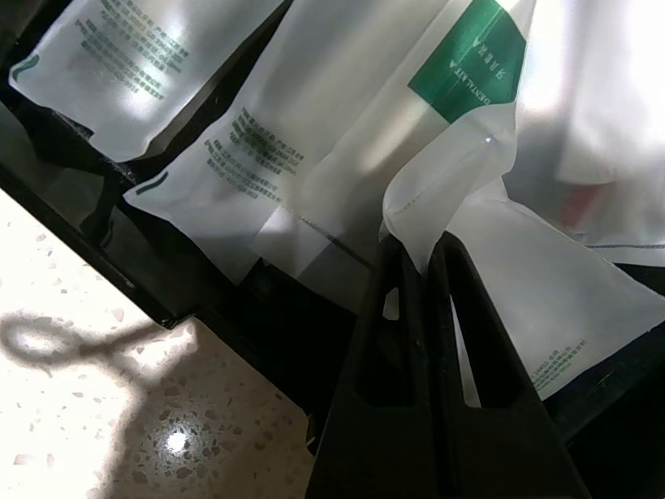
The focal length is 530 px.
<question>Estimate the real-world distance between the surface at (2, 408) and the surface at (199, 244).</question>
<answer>approximately 0.103 metres</answer>
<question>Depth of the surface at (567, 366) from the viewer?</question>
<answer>approximately 0.140 metres</answer>
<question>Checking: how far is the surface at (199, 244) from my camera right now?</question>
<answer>approximately 0.147 metres</answer>
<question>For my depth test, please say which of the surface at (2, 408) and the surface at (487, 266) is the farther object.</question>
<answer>the surface at (2, 408)</answer>
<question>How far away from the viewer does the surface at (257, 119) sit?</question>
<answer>approximately 0.136 metres</answer>
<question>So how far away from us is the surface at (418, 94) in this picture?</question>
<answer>approximately 0.136 metres</answer>
